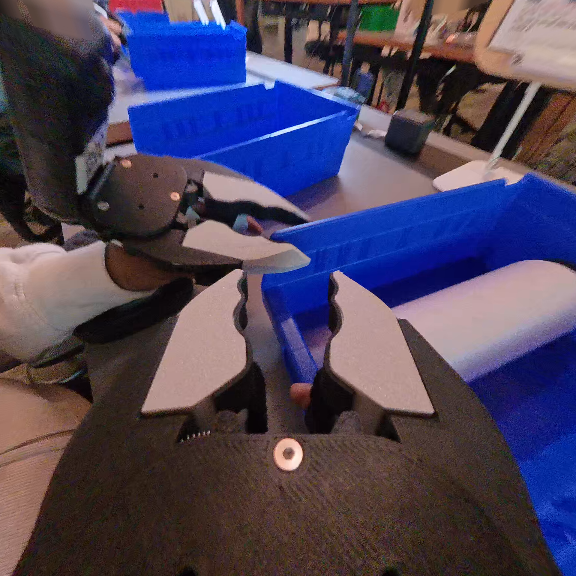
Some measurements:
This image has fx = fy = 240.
How far does the camera sit from the surface at (94,66)?
Approx. 9.6 cm
How much distance separates the camera from the surface at (235,307)?
Approx. 9.8 cm
Depth reading at the surface at (25,262)?
Approx. 19.7 cm
What's the depth of the surface at (142,151) in this frame?
Approx. 39.1 cm
